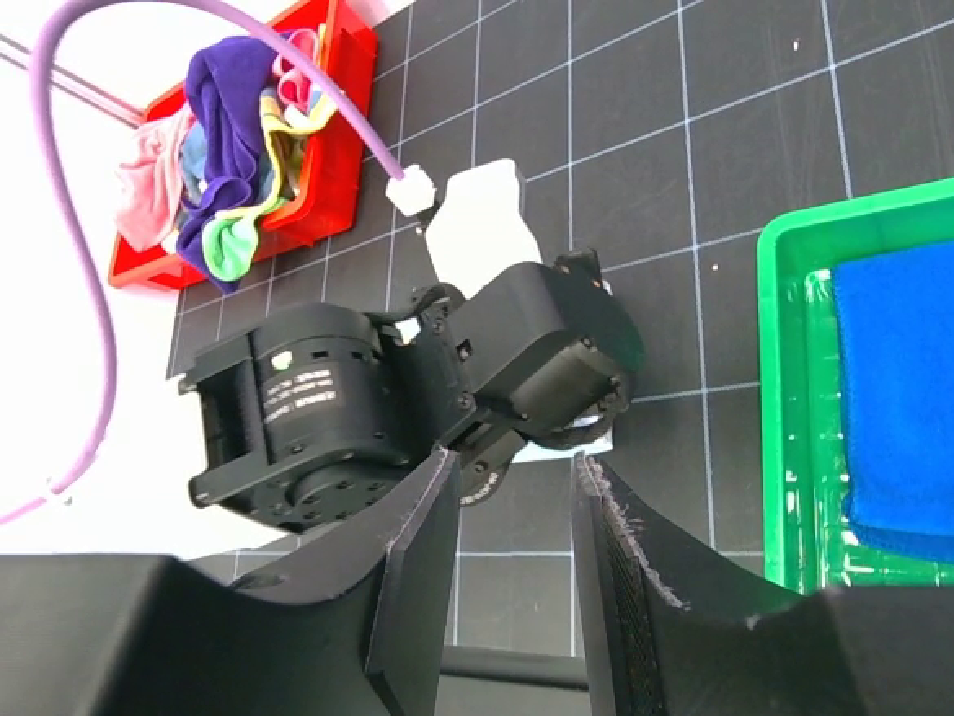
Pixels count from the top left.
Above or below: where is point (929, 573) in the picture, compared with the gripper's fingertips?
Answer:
below
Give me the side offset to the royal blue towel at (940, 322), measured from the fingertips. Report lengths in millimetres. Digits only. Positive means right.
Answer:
228
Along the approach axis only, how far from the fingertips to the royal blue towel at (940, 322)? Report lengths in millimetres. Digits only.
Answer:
169
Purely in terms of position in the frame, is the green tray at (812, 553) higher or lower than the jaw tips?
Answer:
lower
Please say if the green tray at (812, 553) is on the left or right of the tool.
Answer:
right
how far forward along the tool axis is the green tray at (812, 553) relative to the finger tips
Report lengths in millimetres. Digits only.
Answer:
82
